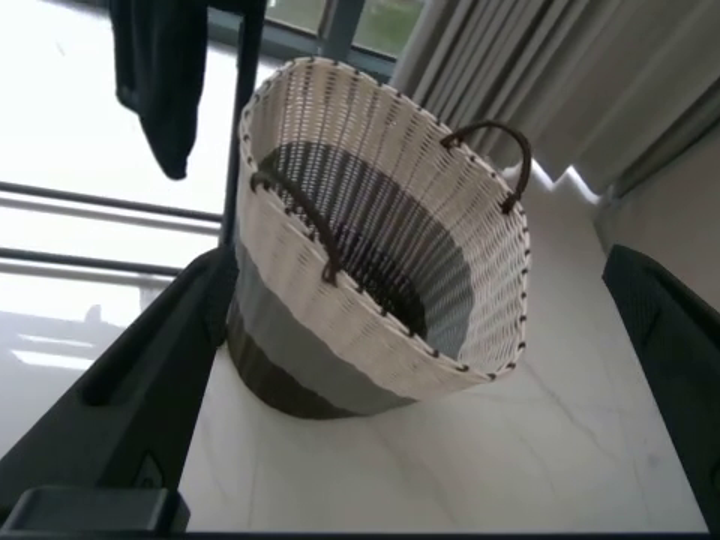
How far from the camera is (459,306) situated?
2.485 feet

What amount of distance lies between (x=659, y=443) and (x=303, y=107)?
1064 mm

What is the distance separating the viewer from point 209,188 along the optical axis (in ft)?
3.44

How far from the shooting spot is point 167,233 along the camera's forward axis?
0.98 meters

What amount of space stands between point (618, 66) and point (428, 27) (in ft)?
1.68

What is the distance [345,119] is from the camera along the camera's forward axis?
0.76m

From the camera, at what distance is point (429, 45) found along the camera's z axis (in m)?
1.13

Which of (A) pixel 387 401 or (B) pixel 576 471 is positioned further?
(B) pixel 576 471

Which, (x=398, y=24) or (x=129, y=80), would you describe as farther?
(x=398, y=24)

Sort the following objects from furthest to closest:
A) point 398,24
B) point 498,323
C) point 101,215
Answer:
point 398,24 → point 101,215 → point 498,323

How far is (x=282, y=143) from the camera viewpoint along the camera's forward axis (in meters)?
0.77

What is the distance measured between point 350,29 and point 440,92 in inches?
12.49

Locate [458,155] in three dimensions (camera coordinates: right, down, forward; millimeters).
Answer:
(146, -170, 707)

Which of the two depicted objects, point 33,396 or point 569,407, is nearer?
point 33,396

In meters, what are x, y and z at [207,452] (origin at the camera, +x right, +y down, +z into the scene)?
(-0.246, 0.296, 0.790)

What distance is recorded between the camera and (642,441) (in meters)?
1.06

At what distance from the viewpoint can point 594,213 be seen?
1.47 meters

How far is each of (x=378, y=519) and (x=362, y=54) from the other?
4.033 feet

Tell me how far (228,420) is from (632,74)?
1263 millimetres

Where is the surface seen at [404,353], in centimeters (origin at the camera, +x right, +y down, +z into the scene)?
(4.8, 8.8, 51.1)

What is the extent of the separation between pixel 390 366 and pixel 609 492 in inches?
28.70

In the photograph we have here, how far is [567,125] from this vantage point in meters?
1.32

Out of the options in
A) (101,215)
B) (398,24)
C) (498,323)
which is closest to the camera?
(498,323)
